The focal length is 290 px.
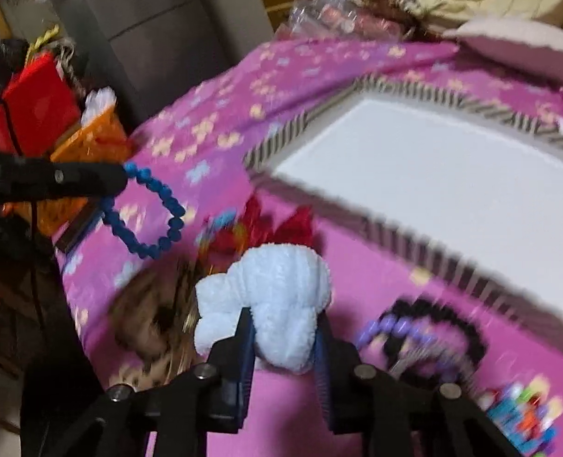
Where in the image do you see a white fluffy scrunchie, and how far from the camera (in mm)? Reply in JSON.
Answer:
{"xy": [274, 288], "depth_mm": 110}

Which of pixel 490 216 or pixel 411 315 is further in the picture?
pixel 490 216

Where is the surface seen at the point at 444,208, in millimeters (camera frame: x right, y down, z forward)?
(135, -18, 208)

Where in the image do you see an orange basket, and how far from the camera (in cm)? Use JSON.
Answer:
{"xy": [79, 154], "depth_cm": 42.4}

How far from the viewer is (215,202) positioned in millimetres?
307

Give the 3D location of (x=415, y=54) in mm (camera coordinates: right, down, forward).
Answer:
(291, -386, 485)

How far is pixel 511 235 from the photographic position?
16.9cm

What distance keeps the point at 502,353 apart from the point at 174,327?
0.228m

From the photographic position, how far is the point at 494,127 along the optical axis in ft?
0.803

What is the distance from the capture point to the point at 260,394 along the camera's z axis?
0.158 m

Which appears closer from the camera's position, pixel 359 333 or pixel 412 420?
pixel 412 420

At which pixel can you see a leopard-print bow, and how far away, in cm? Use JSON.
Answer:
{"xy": [153, 321], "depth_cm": 19.2}

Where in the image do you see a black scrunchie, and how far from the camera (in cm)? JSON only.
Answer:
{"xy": [473, 330], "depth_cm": 13.1}

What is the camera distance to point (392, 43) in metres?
0.571

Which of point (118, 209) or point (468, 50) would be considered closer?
point (118, 209)

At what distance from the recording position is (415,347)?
147 millimetres

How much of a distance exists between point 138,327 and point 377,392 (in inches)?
7.57

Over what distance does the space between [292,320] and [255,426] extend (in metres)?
0.096

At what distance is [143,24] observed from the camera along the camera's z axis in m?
0.910

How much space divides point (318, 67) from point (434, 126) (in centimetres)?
36.0

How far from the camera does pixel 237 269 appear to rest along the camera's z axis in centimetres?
12.0
